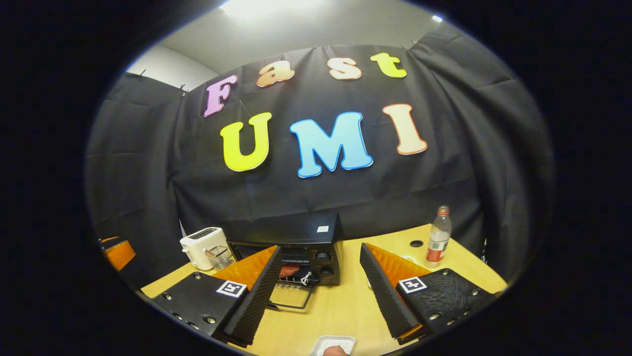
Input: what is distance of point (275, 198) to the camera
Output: 75.4 centimeters
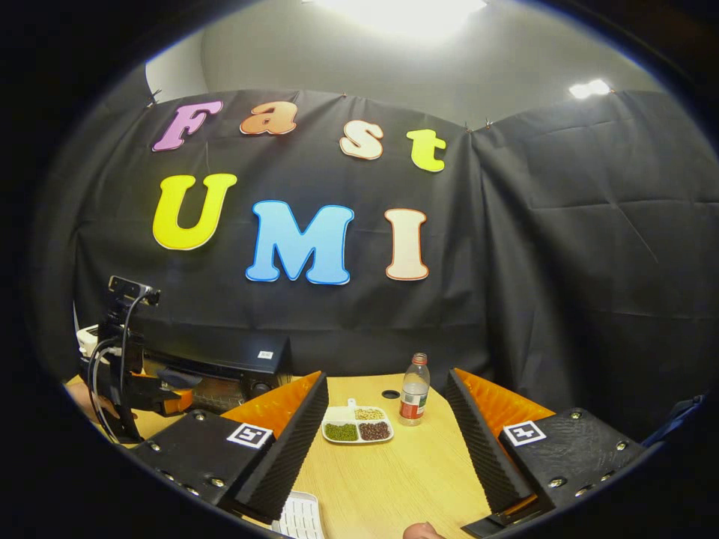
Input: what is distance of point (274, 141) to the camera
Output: 74.4 centimeters
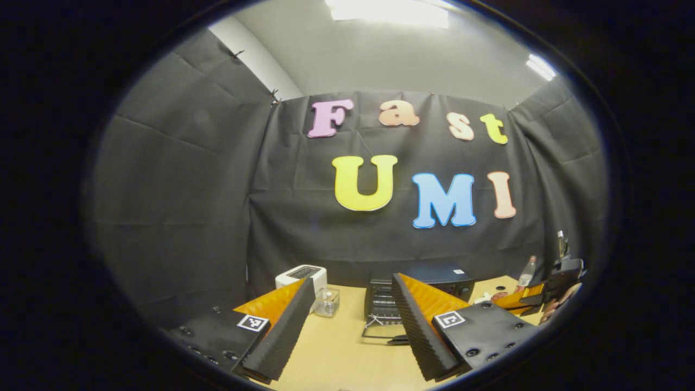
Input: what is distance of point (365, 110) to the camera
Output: 109.3 centimeters
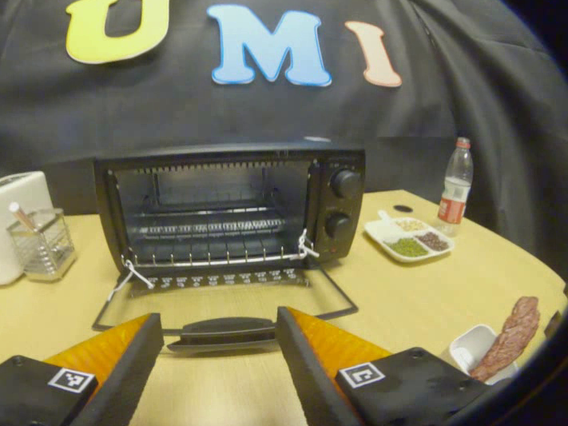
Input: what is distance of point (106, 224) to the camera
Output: 27.8 centimeters
